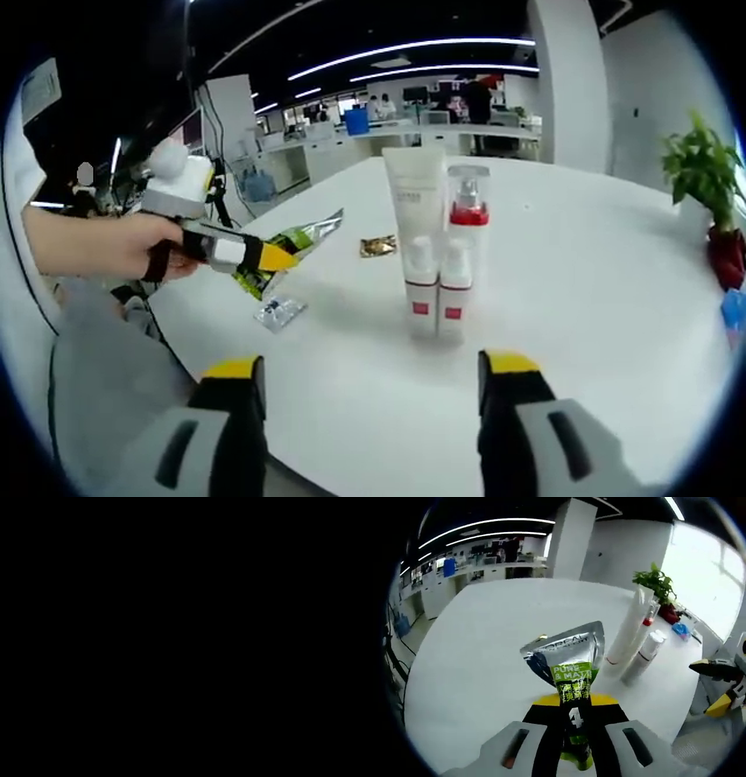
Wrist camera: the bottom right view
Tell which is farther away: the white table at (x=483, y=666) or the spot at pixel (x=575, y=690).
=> Out of the white table at (x=483, y=666) and the spot at pixel (x=575, y=690), the one further from the camera is the white table at (x=483, y=666).
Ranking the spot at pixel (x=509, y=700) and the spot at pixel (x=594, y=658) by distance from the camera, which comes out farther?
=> Depth comparison of the spot at pixel (x=509, y=700) and the spot at pixel (x=594, y=658): the farther is the spot at pixel (x=509, y=700).
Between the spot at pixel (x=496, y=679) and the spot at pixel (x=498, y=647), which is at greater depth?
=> In terms of distance to the camera, between the spot at pixel (x=496, y=679) and the spot at pixel (x=498, y=647) the larger belongs to the spot at pixel (x=498, y=647).
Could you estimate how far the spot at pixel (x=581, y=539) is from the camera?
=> The z-distance from the camera to the spot at pixel (x=581, y=539) is 199.9 cm.
